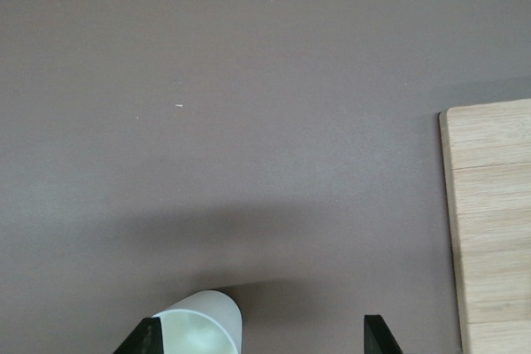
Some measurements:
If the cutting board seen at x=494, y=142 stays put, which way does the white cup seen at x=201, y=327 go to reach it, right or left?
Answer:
right
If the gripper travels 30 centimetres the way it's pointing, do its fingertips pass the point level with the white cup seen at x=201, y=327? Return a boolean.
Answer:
true
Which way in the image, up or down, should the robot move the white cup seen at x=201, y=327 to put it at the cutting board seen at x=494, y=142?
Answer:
up
